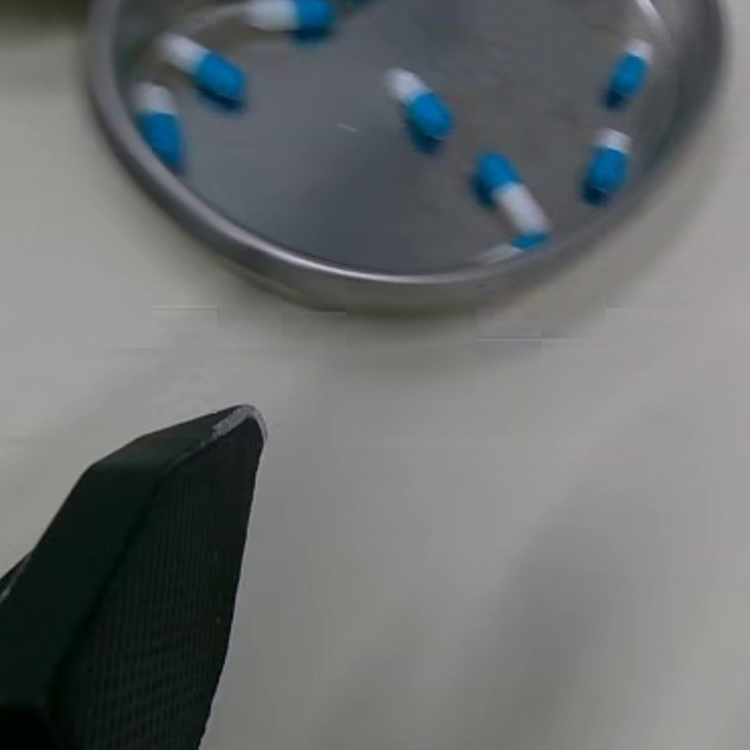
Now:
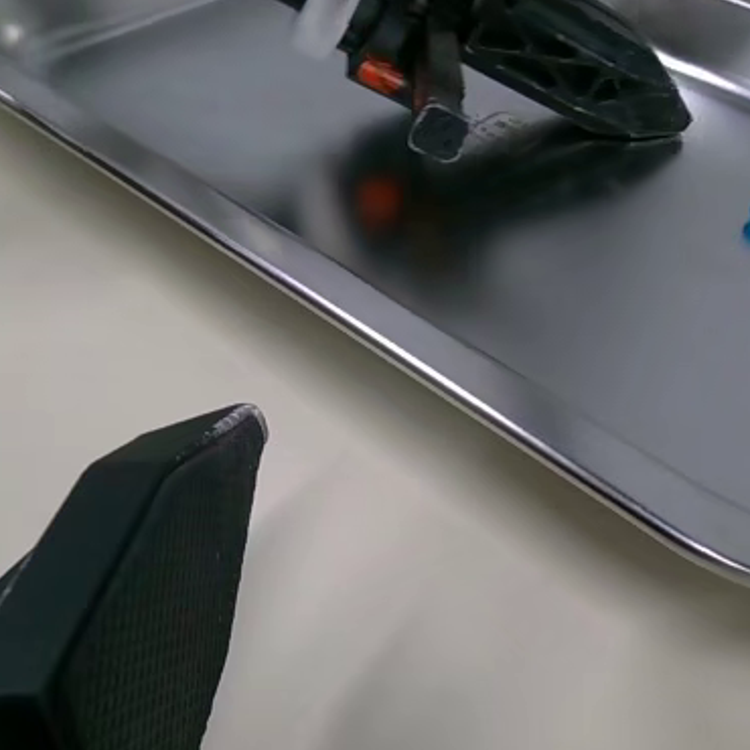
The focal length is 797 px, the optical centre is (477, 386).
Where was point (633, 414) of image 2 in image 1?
out of view
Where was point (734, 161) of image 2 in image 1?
out of view
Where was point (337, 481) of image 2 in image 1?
out of view
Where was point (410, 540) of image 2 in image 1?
out of view
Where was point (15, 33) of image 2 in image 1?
out of view
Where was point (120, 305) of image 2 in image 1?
out of view
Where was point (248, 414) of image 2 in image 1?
on the gripper
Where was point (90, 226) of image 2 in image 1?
out of view
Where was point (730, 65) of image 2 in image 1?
out of view
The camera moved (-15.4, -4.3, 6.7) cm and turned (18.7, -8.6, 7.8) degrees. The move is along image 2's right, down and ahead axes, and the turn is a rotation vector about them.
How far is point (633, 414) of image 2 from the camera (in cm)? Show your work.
Match in image 1: out of view, so can't triangulate
Depth by eye ≈ 17.1 cm
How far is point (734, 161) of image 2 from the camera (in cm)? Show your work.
Match in image 1: out of view, so can't triangulate
Depth by eye ≈ 24.7 cm
